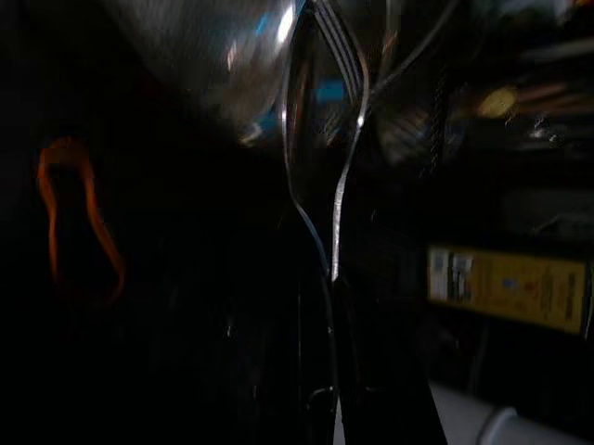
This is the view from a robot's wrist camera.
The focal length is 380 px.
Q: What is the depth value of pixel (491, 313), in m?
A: 0.347 m.
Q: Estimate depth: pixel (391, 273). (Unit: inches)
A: 13.4 in.
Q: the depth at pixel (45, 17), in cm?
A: 13.1 cm.
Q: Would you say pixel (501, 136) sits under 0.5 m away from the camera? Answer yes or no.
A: Yes.
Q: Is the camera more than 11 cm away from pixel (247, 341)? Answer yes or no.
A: Yes.
